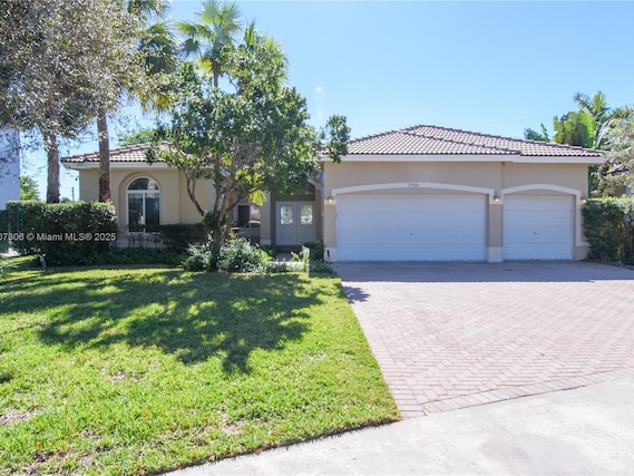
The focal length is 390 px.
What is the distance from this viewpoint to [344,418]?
367cm

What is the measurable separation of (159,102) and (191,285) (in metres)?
6.77

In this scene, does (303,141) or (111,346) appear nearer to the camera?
(111,346)

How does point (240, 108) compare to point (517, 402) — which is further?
point (240, 108)

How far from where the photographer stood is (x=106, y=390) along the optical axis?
4160 millimetres

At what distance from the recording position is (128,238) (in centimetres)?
1598

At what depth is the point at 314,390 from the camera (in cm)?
419

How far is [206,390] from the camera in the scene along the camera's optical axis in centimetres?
412

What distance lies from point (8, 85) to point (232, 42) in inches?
412

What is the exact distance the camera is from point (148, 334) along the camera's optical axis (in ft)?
19.5

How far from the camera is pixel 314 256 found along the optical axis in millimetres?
15370

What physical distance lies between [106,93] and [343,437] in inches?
291

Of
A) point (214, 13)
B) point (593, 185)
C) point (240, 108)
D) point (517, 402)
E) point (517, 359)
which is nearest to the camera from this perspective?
point (517, 402)

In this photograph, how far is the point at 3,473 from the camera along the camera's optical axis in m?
2.97

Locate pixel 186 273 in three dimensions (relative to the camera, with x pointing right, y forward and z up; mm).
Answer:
(-3765, 11512, -1033)

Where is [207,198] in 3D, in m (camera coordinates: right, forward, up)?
(-4.77, 17.38, 1.70)

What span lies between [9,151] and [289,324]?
6.72m

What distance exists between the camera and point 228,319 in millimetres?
6767

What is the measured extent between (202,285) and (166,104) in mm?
6647

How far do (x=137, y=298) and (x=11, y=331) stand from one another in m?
2.48

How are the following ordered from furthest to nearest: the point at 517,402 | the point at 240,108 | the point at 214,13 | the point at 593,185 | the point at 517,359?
the point at 593,185 > the point at 214,13 > the point at 240,108 > the point at 517,359 > the point at 517,402

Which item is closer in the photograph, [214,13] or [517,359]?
[517,359]

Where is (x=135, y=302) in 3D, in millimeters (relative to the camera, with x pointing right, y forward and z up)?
(-3612, 7958, -1288)
